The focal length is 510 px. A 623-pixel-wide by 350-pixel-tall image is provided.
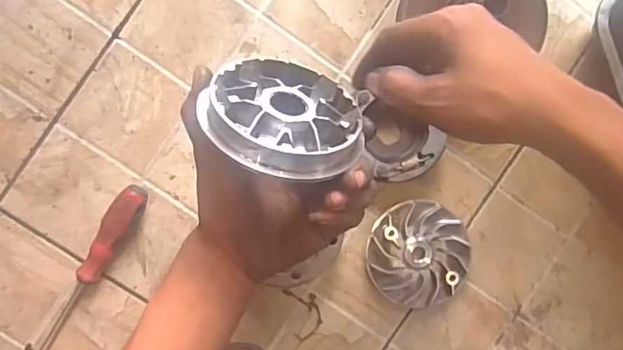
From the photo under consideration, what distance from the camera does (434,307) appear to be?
1.750ft

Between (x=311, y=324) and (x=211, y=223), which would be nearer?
(x=211, y=223)

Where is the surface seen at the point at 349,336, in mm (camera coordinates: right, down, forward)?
(40, 169, 531)

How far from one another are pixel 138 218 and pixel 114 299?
0.307 ft

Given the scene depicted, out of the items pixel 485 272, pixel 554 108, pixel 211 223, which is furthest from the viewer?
pixel 485 272

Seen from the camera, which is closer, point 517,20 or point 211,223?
point 211,223

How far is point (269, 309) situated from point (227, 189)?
21.7 cm

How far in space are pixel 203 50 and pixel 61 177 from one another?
0.187m

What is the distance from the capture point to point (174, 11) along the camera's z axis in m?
0.515

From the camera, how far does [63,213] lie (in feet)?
1.662

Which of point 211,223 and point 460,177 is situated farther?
point 460,177

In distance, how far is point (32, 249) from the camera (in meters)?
0.505

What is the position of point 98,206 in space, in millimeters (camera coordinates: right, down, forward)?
(-210, 32, 510)

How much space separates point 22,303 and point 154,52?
0.278m

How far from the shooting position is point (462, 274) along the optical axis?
0.524m

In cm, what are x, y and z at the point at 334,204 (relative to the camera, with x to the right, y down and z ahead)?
(1.4, 1.8, 31.0)

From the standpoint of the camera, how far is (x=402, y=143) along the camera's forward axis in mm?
531

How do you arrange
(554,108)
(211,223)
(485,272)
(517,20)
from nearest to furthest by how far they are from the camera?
(554,108), (211,223), (517,20), (485,272)

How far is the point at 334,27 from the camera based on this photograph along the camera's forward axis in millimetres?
529

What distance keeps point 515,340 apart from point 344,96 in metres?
0.366

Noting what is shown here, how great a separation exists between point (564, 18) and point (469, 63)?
332 millimetres

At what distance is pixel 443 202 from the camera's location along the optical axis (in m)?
0.538

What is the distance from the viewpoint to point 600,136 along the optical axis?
26.7 centimetres
